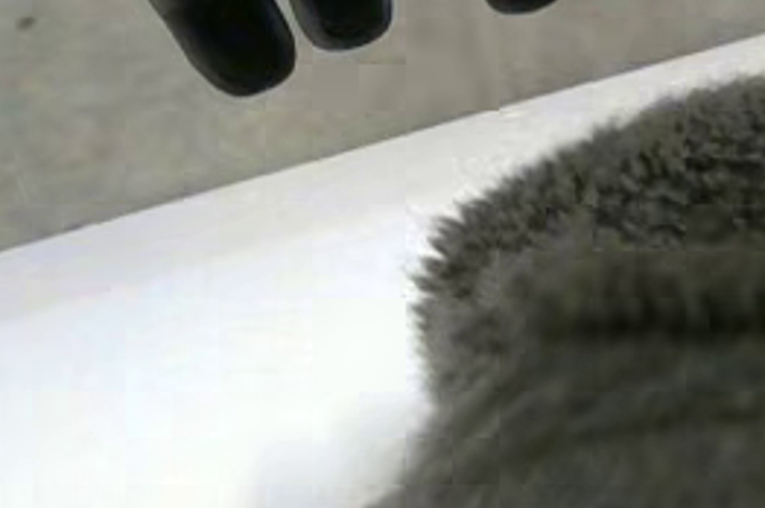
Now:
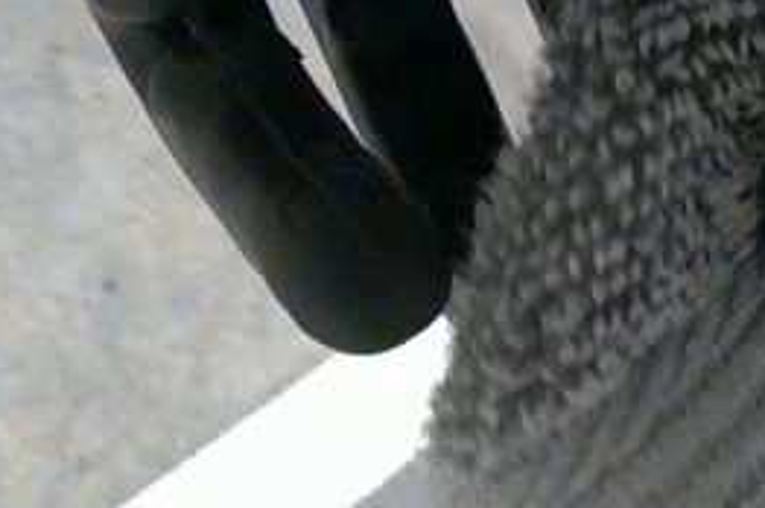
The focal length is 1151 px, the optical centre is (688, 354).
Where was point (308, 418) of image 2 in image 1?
[188, 234]
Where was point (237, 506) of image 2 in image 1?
[67, 302]
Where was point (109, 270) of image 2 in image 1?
[33, 5]
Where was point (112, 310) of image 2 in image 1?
[22, 49]
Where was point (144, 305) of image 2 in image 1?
[60, 54]
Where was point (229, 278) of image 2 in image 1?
[162, 57]
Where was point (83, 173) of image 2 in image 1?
out of view
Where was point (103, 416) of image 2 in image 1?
out of view
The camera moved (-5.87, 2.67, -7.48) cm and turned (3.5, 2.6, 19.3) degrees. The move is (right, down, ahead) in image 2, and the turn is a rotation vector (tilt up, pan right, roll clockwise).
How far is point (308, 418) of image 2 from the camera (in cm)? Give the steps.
Same point in image 1: (188, 234)
Lens distortion: small
Without the rotation = (188, 234) rotated by (-3.5, -2.6, -19.3) degrees = (125, 486)
Shift in x = 125 − 308 = -183 px
Pixels from centre = 125 − 688 = -563 px
Depth = (focal length × move right − pixels from centre × move ahead) / shift = (1151 × (-5.87) − (-563) × (-7.48)) / (-183) = (-6756.37 − 4211.24) / (-183) = -10967.61 / (-183) = 59.9 cm
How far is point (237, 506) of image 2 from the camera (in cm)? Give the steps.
Same point in image 1: (67, 302)
Lens distortion: small
Without the rotation = (67, 302) rotated by (-3.5, -2.6, -19.3) degrees = (26, 594)
Shift in x = 26 − 237 = -211 px
Pixels from centre = 26 − 688 = -662 px
Depth = (focal length × move right − pixels from centre × move ahead) / shift = (1151 × (-5.87) − (-662) × (-7.48)) / (-211) = (-6756.37 − 4951.76) / (-211) = -11708.13 / (-211) = 55.5 cm
